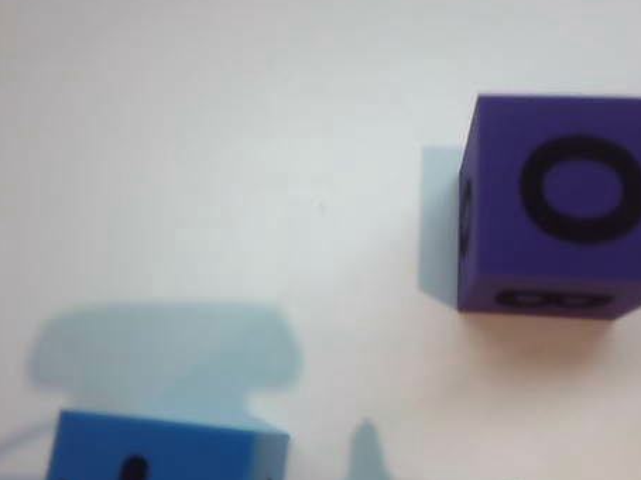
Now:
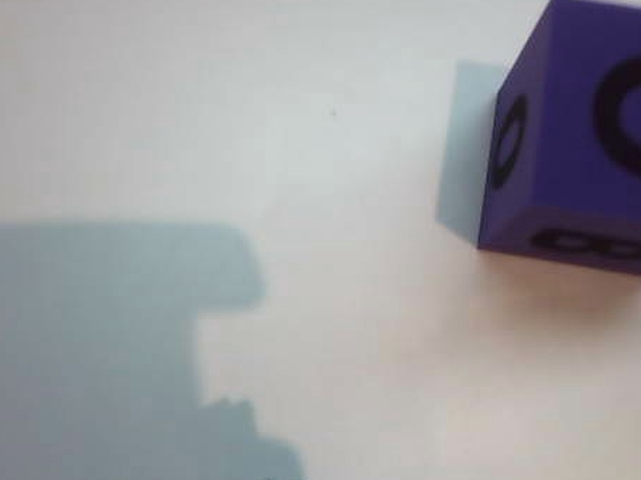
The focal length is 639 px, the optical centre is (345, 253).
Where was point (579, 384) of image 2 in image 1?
[564, 422]
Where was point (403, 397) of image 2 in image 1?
[407, 451]
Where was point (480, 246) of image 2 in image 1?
[460, 308]
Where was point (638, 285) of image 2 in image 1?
[605, 328]
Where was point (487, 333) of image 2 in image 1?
[476, 385]
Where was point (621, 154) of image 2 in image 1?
[549, 223]
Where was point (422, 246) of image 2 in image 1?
[409, 313]
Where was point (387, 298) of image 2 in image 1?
[384, 364]
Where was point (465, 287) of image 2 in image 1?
[451, 345]
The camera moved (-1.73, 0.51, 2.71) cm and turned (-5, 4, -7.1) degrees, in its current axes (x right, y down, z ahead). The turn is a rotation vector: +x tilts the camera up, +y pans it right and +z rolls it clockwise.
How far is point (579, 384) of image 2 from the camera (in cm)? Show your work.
In image 1: (564, 422)
Lens distortion: small
With the camera's turn undone = (564, 422) rotated by (5, -4, 7.1) degrees = (493, 383)
Disparity in x = 493 - 579 = -86 px
Pixels from centre = 493 - 345 = 148 px
Depth = (focal length × move right - pixels from centre × move ahead) / disparity = (639 × (-1.73) - 148 × 2.71) / (-86) = (-1105.47 - 401.08) / (-86) = -1506.55 / (-86) = 17.5 cm
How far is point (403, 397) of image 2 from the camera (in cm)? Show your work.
In image 1: (407, 451)
Lens distortion: small
With the camera's turn undone = (407, 451) rotated by (5, -4, 7.1) degrees = (341, 394)
Disparity in x = 341 - 403 = -62 px
Pixels from centre = 341 - 345 = -4 px
Depth = (focal length × move right - pixels from centre × move ahead) / disparity = (639 × (-1.73) - (-4) × 2.71) / (-62) = (-1105.47 - (-10.84)) / (-62) = -1094.63 / (-62) = 17.7 cm
